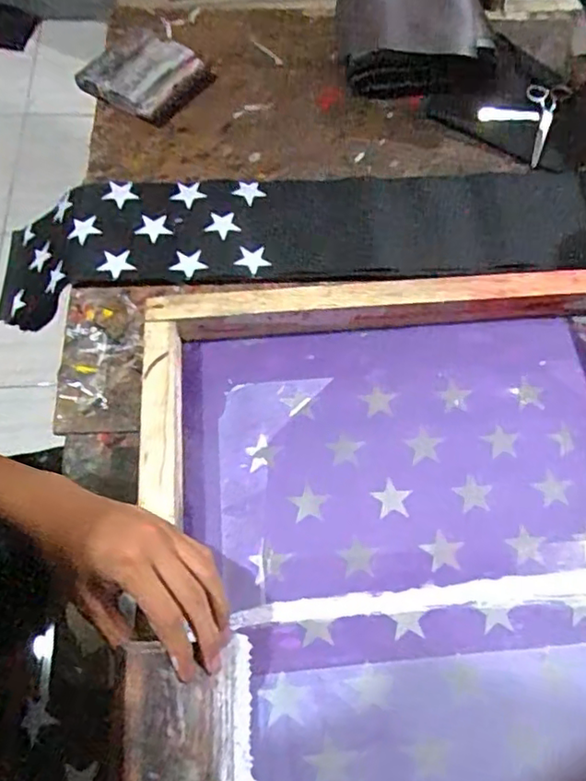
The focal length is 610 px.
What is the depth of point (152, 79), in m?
0.689
